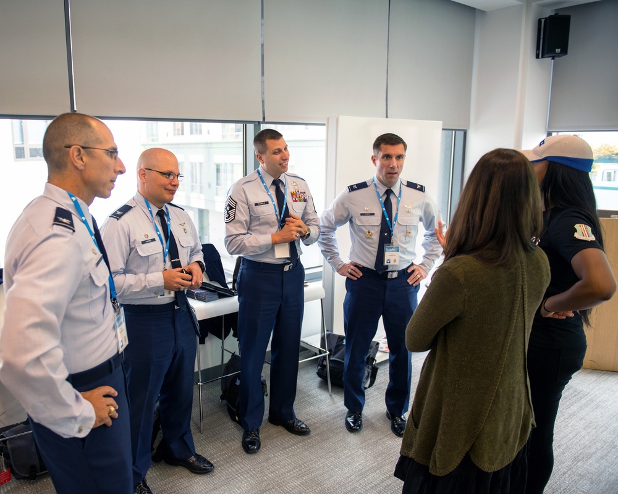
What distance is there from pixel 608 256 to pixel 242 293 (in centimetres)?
291

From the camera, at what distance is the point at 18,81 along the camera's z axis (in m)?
2.59

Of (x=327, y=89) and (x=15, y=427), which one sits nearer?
(x=15, y=427)

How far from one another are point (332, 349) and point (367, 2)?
9.36 ft

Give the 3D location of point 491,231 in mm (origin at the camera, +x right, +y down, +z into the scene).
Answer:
(524, -43, 1408)

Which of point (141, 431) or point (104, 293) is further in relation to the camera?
point (141, 431)

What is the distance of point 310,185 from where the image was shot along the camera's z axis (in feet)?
14.1

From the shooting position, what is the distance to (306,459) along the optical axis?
2.78 m

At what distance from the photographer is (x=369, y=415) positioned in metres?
3.25

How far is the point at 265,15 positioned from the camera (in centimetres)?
347

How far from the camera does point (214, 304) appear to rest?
311 cm

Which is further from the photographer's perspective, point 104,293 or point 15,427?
point 15,427

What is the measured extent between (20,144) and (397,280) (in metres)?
2.36

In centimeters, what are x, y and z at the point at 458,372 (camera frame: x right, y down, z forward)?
(45, 38, 148)

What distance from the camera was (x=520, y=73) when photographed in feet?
15.7

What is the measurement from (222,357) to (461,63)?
12.3 feet

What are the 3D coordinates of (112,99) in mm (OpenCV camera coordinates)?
(-1155, -868, 2889)

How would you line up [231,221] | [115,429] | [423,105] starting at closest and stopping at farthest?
[115,429], [231,221], [423,105]

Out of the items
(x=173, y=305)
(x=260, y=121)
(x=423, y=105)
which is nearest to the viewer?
(x=173, y=305)

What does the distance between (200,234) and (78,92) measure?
133 cm

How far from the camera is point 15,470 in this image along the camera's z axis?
2523mm

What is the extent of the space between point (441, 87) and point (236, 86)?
2387 millimetres

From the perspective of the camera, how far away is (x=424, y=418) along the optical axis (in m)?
1.56
